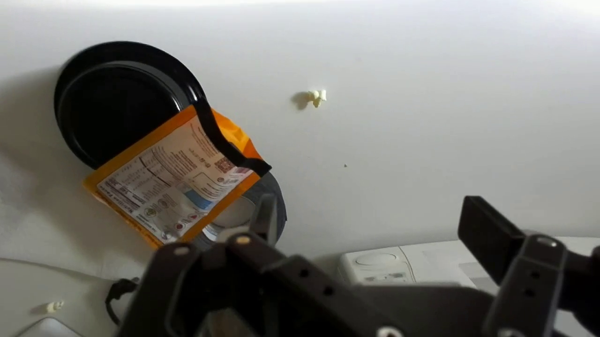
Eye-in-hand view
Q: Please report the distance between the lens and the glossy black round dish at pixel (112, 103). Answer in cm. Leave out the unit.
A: 38.0
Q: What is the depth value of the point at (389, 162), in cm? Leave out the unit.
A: 52.0
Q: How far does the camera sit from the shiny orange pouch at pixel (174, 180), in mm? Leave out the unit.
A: 393
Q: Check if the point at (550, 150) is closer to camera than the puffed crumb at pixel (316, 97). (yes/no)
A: No
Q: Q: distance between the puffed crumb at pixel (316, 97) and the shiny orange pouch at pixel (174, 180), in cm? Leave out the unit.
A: 20.8
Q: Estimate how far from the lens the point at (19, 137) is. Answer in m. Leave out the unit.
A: 0.419
